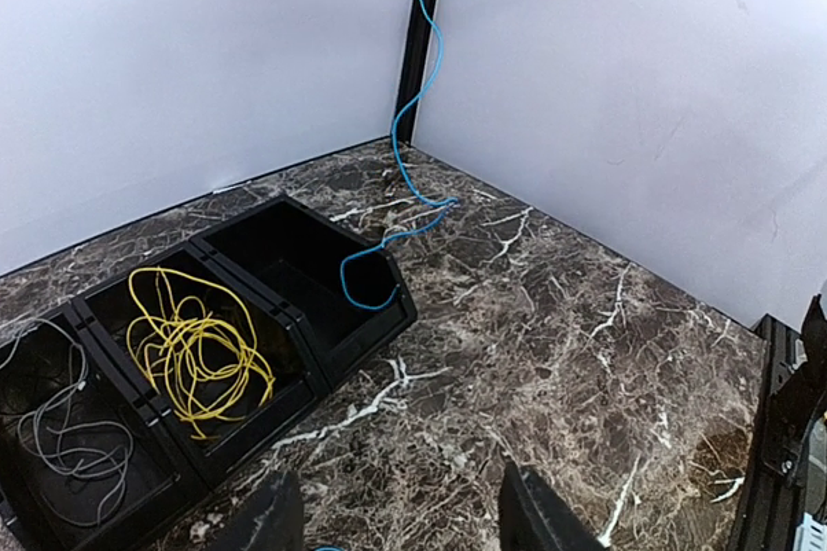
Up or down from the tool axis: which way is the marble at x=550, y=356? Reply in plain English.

To aim directly at the marble at x=550, y=356, the end effector must shift, in its own frame, down.

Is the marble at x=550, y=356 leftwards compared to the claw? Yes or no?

no

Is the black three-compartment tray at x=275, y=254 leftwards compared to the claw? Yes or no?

yes

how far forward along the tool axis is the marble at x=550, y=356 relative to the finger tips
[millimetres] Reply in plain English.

The approach depth from the fingertips to the marble at x=550, y=356 is about 299 millimetres.

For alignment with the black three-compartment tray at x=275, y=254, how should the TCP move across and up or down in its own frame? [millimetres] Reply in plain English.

The alignment correction needed for the black three-compartment tray at x=275, y=254 in the tool frame is 129 millimetres left and 126 millimetres down.

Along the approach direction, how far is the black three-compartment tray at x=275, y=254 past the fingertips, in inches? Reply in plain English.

The along-axis distance from the fingertips to the black three-compartment tray at x=275, y=254 works out to 15.2 inches.

